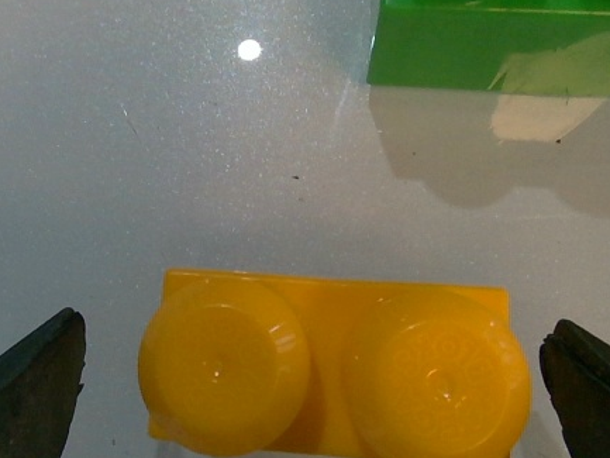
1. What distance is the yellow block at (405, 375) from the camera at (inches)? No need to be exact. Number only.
3
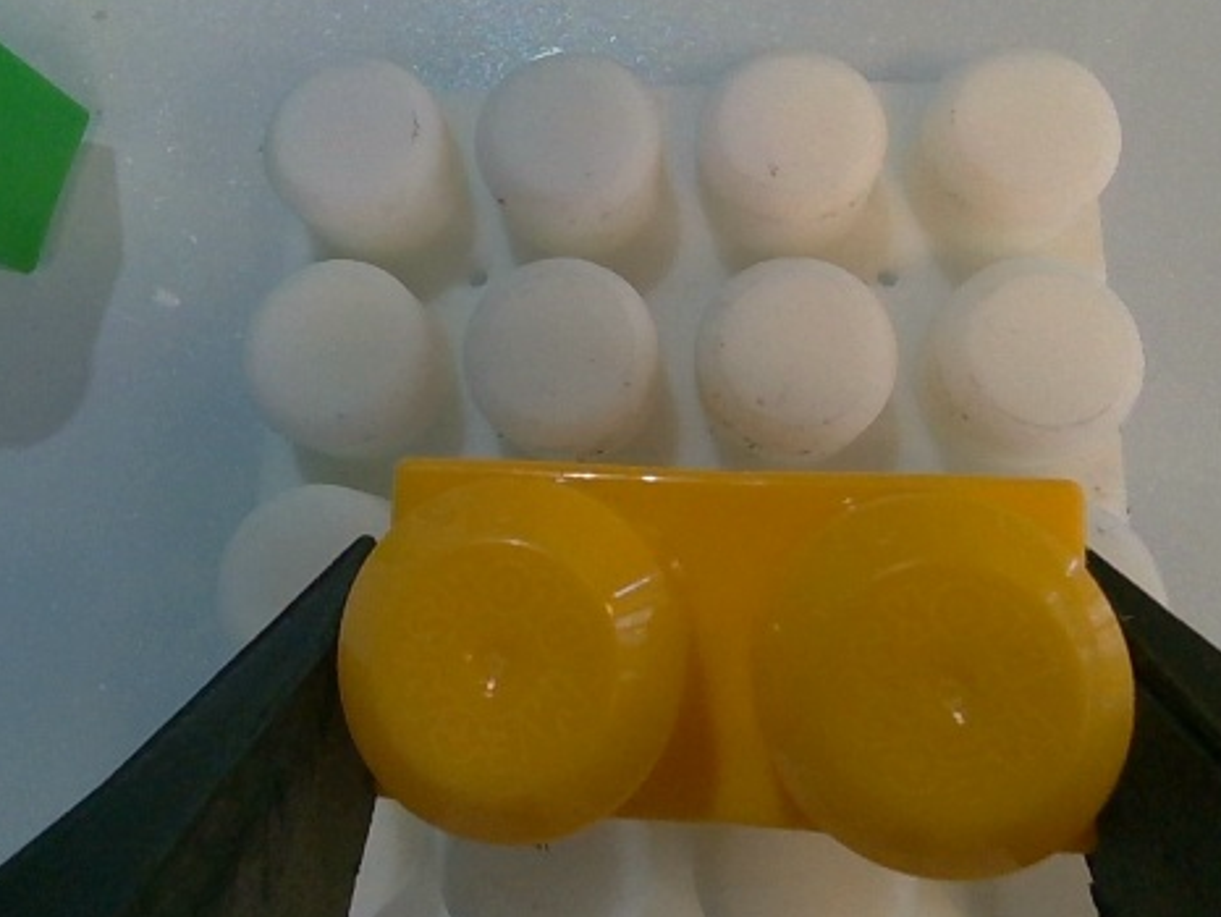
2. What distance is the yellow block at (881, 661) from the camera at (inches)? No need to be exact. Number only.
3
